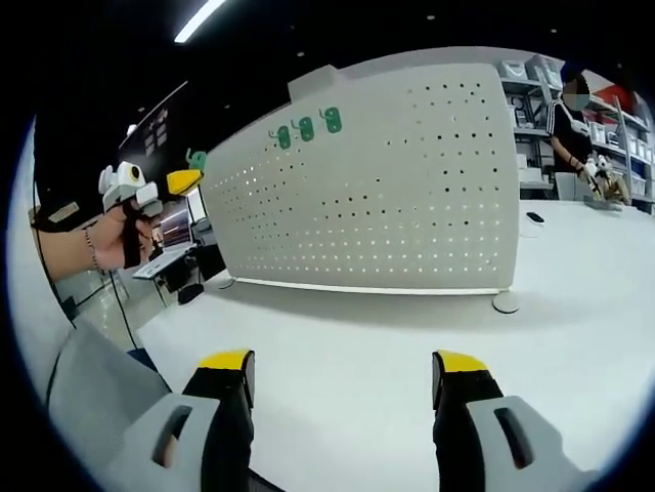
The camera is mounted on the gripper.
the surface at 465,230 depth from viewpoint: 28.9 cm
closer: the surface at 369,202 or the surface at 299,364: the surface at 299,364
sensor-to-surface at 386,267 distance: 37.4 cm
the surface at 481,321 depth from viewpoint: 25.9 cm
